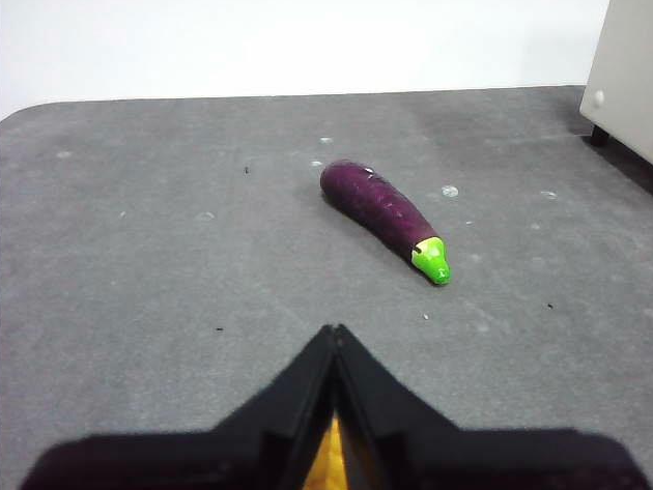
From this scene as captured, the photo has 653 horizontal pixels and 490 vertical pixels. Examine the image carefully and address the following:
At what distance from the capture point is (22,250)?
385 mm

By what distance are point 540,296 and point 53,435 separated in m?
0.30

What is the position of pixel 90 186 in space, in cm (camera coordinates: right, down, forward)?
(-23.6, -5.8, 47.7)

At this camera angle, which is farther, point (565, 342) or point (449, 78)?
point (449, 78)

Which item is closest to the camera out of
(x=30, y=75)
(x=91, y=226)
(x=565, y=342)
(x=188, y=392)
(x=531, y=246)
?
(x=188, y=392)

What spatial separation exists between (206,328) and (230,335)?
17 mm

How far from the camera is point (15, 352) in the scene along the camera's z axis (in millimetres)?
292

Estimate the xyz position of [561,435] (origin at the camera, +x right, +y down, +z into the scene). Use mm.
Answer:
(28, 22, 55)

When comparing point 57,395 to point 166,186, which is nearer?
point 57,395

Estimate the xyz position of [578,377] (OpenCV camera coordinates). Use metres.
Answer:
(0.143, 0.075, 0.266)

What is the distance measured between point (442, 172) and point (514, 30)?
13.94 inches

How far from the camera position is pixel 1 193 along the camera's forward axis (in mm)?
470

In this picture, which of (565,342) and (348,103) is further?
(348,103)

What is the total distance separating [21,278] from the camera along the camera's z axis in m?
0.35

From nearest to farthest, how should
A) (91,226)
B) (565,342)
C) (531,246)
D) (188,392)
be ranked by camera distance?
(188,392)
(565,342)
(531,246)
(91,226)

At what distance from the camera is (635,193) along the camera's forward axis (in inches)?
17.61

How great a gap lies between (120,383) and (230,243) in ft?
0.48

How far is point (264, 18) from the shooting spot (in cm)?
66.3

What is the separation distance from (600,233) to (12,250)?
1.577 feet

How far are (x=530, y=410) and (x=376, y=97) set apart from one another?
56.2cm

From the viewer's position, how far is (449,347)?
0.944 feet

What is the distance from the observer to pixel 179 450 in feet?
0.18

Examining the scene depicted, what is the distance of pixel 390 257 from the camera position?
367mm
